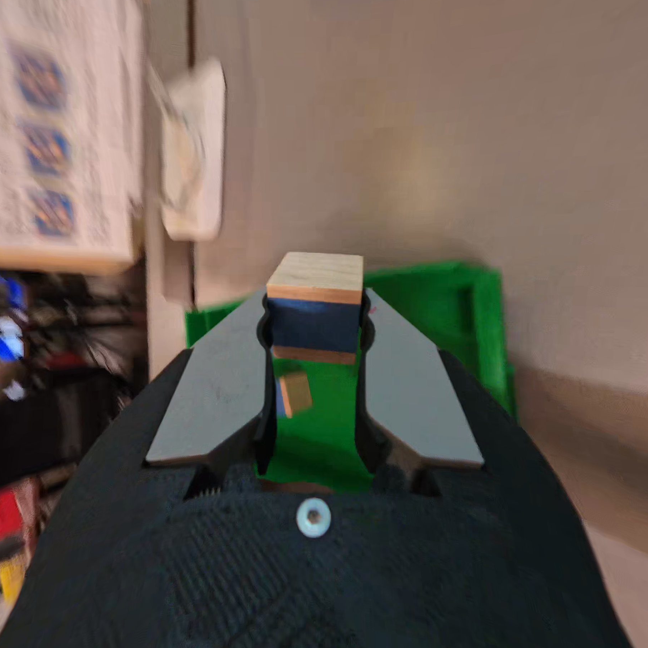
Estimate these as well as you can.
Question: Depth estimate for the spot at (647, 387), please. (in cm) No need to be exact.
Answer: approximately 19 cm

Question: Guess how far the wooden cube at (315, 307) is from the lens. (in cm) No need to be exact.
Answer: approximately 12 cm

Question: In this picture, how far from the camera is the green bin at (457, 329) in cm? No need to be exact.
Answer: approximately 25 cm

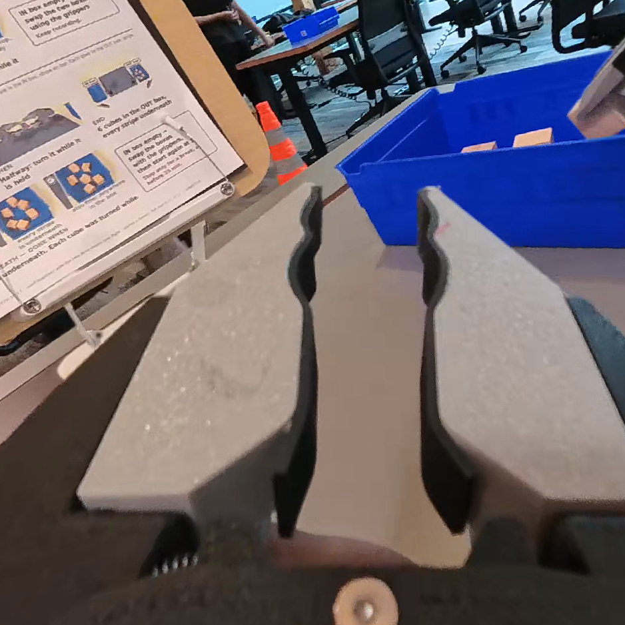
Question: Depth estimate for the spot at (174, 500), please. (in cm) No need to be exact.
Answer: approximately 7 cm

Question: Guess how far the spot at (363, 317) is from the lens. (in cm) No need to be exact.
Answer: approximately 48 cm

Question: In this picture, how far from the camera is the spot at (352, 484) in cm? No need to be exact.
Answer: approximately 34 cm

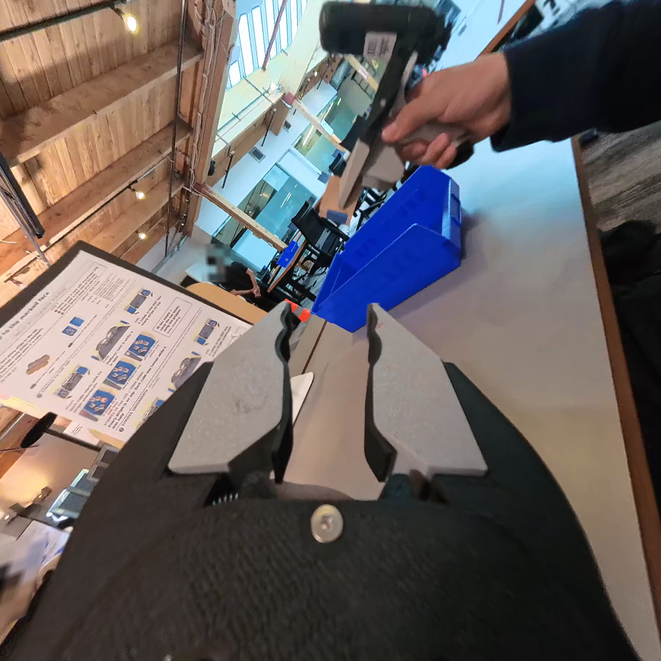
Question: Depth estimate for the table at (501, 357), please. (in cm) No need to be exact.
Answer: approximately 27 cm

Question: Guess how far the blue bin at (393, 250) is from the lens. (in cm) No need to be exact.
Answer: approximately 41 cm

Question: In this picture, how far from the camera is the spot at (50, 211) in cm? No need to be exact.
Answer: approximately 347 cm

